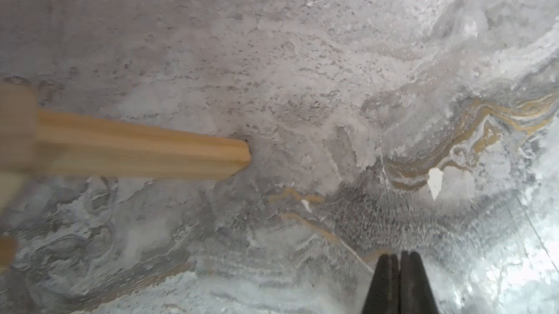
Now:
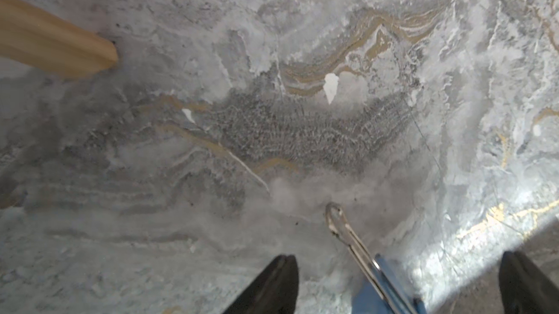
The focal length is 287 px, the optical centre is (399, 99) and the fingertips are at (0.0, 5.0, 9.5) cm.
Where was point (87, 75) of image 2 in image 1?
[228, 175]
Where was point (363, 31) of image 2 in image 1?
[468, 122]
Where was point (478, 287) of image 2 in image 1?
out of view
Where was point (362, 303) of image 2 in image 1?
out of view
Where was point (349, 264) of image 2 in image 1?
out of view
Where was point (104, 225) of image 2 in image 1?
[249, 294]
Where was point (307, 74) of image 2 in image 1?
[411, 169]
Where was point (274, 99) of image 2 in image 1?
[380, 193]
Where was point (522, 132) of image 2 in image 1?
out of view
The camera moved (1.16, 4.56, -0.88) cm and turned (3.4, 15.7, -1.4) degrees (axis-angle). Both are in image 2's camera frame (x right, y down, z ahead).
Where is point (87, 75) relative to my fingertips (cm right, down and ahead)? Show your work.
Match in image 1: (228, 175)
Lens distortion: small
Corrected for the turn = (228, 175) rotated by (-3.4, -15.7, 1.4) degrees = (88, 209)
Shift in y = 209 - 75 = 134 px
Pixels from centre = 209 - 99 = 110 px
Depth = (focal length × move down - pixels from centre × move ahead) / shift = (287 × 4.56 - 110 × (-0.88)) / 134 = (1308.72 - (-96.8)) / 134 = 1405.52 / 134 = 10.5 cm
Right of the camera = (x - centre x) × depth / focal length = (87 - 399) × 10.5 / 287 = -11.4 cm
Down from the camera = (y - centre y) × depth / focal length = (75 - 99) × 10.5 / 287 = -0.9 cm
Offset = (right, down, depth) - fingertips = (-11.4, -0.9, 10.5) - (0.0, 5.0, 9.5) = (-11.4, -5.9, 1.0) cm
Between the fingers? no
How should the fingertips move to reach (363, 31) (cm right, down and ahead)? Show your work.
Match in image 1: (468, 122)
Lens distortion: small
Corrected for the turn = (468, 122) rotated by (-3.4, -15.7, 1.4) degrees = (387, 139)
Shift in y = 139 - 31 = 108 px
Pixels from centre = 139 - 99 = 40 px
Depth = (focal length × move down - pixels from centre × move ahead) / shift = (287 × 4.56 - 40 × (-0.88)) / 108 = (1308.72 - (-35.2)) / 108 = 1343.92 / 108 = 12.4 cm
Right of the camera ≈ -1.6 cm
Down from the camera ≈ -2.8 cm
Offset = (right, down, depth) - fingertips = (-1.6, -2.8, 12.4) - (0.0, 5.0, 9.5) = (-1.6, -7.8, 2.9) cm
Between the fingers? no
